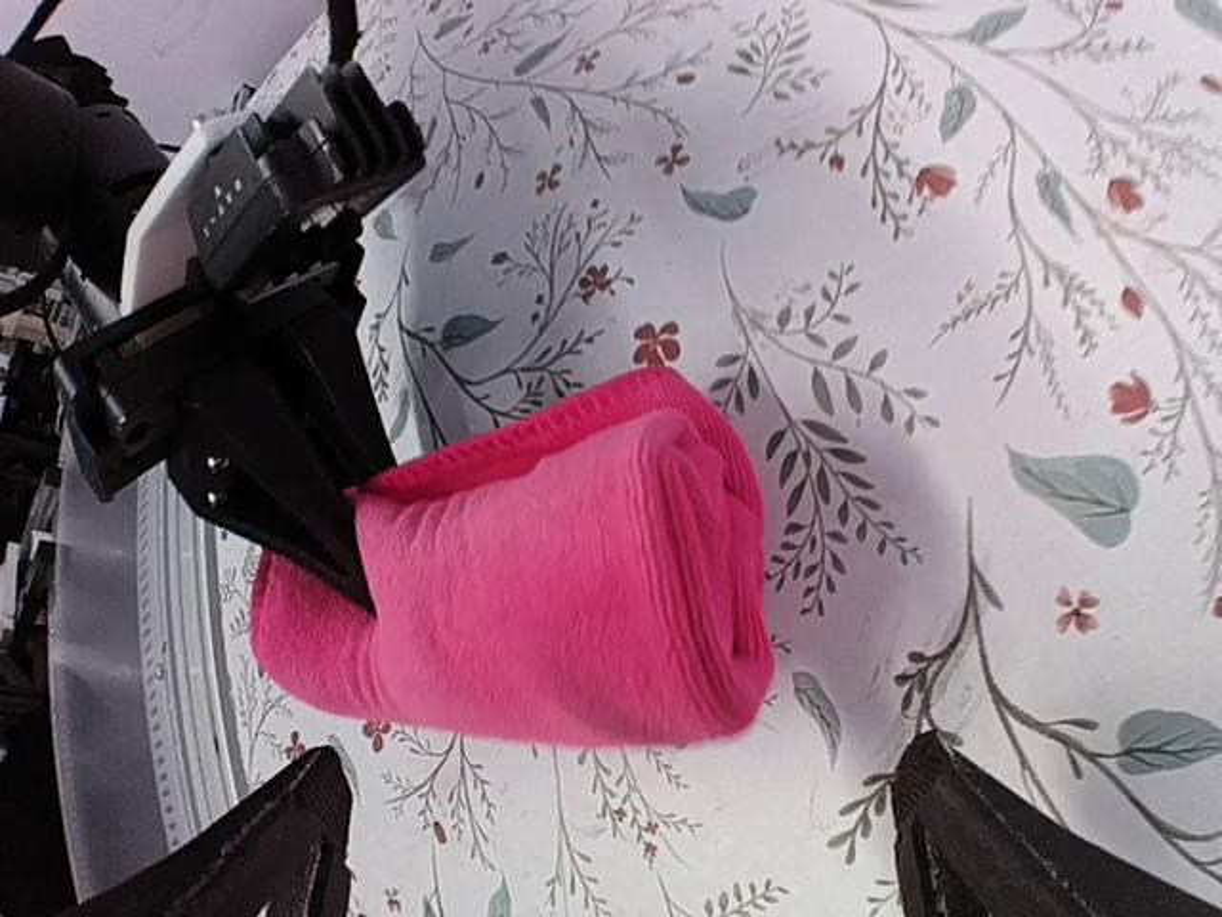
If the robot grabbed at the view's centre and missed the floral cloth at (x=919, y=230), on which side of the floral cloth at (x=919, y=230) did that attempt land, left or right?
Left.
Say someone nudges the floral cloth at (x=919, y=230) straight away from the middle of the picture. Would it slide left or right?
Right.
